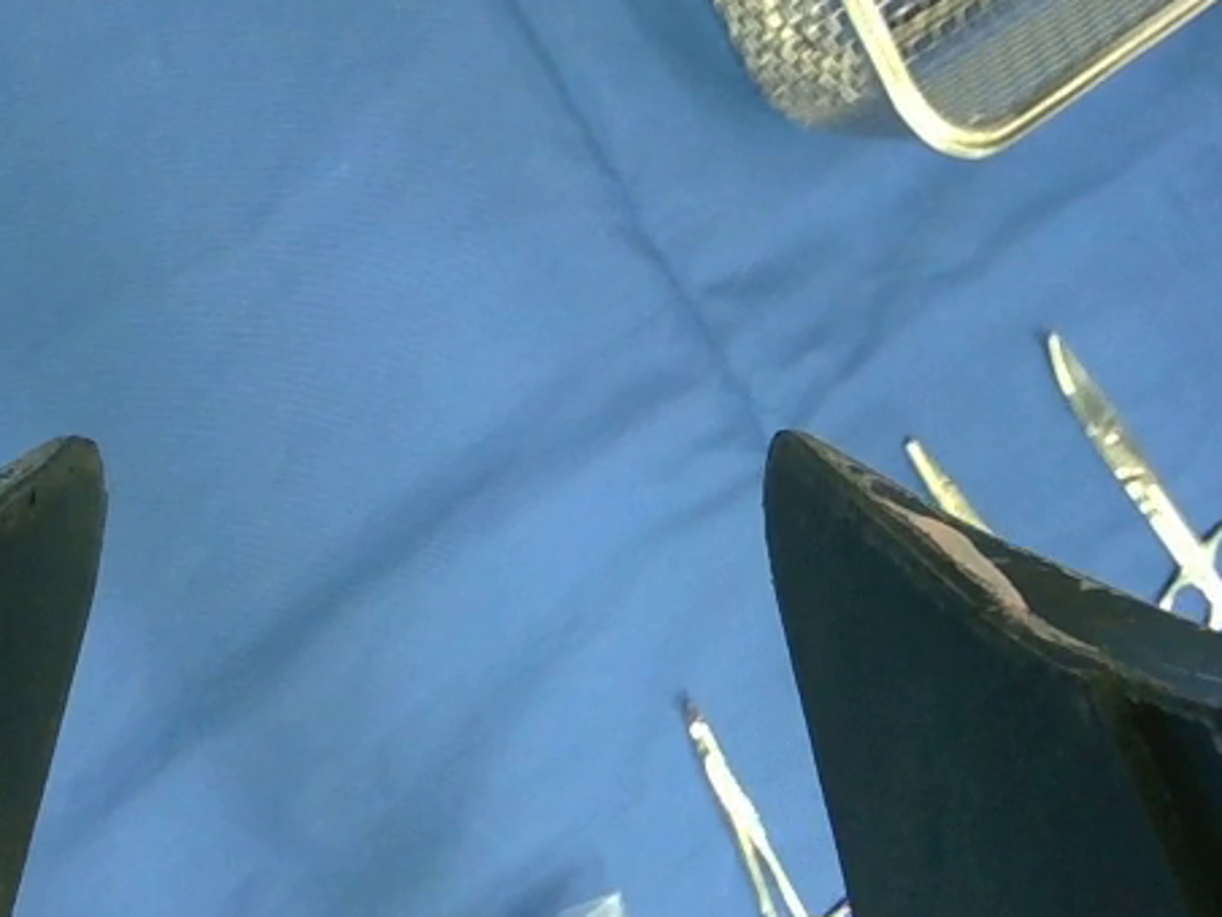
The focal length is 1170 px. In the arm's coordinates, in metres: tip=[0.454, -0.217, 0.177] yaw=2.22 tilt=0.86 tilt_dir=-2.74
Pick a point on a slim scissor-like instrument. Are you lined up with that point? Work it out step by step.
Slim scissor-like instrument: at (1201, 580)
Spot straight below the gripper: (266, 349)
Error right in the picture ≈ 0.323 m
Error up in the picture ≈ -0.093 m
Picture right, in the arm's axes = (cos(yaw), sin(yaw)) = (cos(2.22), sin(2.22)) = (-0.605, 0.797)
Picture up, in the arm's axes = (-sin(yaw), cos(yaw)) = (-0.797, -0.605)
Move = error right × picture right + error up × picture up = 0.323 × (-0.605, 0.797) + (-0.093) × (-0.797, -0.605) = (-0.121, 0.314) m
New position = tip + move = (0.454, -0.217) + (-0.121, 0.314) = (0.333, 0.097) m
Distance to move = √((-0.121)² + 0.314²) = 0.337 m
Lined up (within 0.02 m)? 0.337 ≥ 0.02, so no
